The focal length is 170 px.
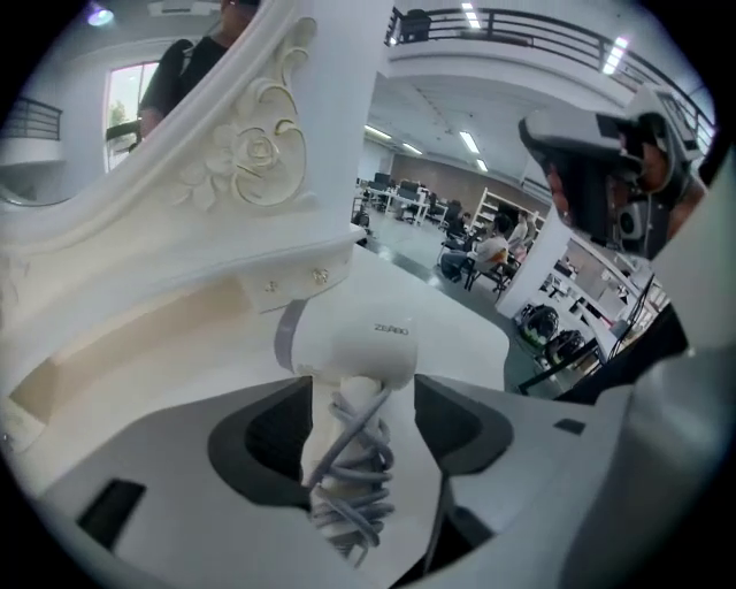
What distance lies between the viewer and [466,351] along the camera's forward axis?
23.7 cm

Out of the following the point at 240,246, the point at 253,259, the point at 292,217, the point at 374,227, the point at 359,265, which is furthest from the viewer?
the point at 374,227

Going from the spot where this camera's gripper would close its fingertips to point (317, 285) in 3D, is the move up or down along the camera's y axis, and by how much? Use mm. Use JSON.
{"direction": "up", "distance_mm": 63}

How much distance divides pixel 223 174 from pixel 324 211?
0.222 metres

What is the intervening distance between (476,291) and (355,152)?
2553 millimetres

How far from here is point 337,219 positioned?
40.4 centimetres

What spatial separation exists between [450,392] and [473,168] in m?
6.322

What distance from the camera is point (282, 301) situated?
0.761 ft

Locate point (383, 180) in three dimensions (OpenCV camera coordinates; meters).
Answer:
(0.473, -3.393, 4.673)

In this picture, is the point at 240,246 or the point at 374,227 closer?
the point at 240,246

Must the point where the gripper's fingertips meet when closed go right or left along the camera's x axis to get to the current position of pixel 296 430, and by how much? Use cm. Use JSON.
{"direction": "left", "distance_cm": 4.2}

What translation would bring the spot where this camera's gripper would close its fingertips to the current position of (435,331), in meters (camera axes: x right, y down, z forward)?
(0.099, 0.010, 0.150)

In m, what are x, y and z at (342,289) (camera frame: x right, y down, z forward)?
(-0.046, -0.005, 0.303)

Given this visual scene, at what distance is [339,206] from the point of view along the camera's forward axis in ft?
1.276

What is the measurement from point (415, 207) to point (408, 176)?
133.2cm

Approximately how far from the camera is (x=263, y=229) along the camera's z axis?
9.54 inches

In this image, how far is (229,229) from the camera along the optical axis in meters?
0.202

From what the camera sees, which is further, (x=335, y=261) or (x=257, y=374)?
(x=335, y=261)

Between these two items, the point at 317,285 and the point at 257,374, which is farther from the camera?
the point at 317,285

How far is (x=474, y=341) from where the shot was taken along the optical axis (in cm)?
25.6

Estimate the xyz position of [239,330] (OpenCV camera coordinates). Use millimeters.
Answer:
(-175, 53, 202)

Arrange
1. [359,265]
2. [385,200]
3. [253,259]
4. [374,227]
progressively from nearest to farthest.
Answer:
[253,259]
[359,265]
[374,227]
[385,200]

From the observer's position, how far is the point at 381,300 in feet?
0.977

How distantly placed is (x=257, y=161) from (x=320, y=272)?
18.2 cm

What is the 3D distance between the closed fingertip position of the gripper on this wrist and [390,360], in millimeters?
19

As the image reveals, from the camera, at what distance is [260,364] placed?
0.580 feet
